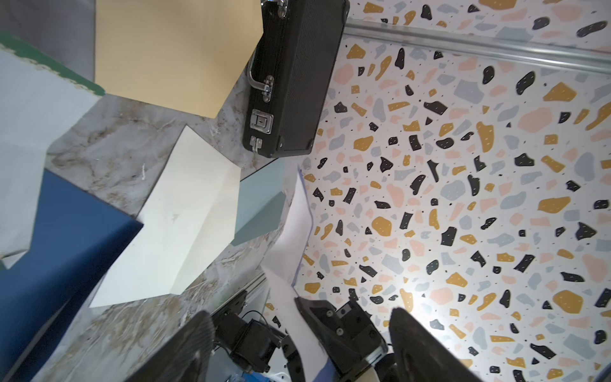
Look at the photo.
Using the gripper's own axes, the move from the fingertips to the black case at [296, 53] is 0.3 in left, 4.9 in up and 11.8 in forward.
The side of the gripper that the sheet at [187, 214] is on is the left.
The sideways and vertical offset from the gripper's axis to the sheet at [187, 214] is 6.5 in left and 2.8 in down.
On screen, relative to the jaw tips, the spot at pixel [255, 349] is lower.
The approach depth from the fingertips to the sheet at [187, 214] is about 8.1 in.
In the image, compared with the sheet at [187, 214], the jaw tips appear lower.
